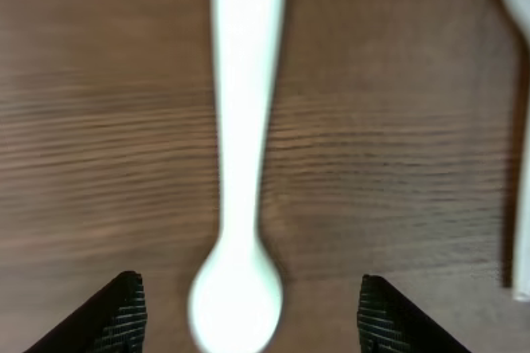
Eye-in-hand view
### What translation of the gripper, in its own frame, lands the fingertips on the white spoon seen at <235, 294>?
Left by 0.006 metres, down by 0.054 metres, forward by 0.055 metres

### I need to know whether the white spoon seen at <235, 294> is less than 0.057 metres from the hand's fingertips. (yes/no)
No

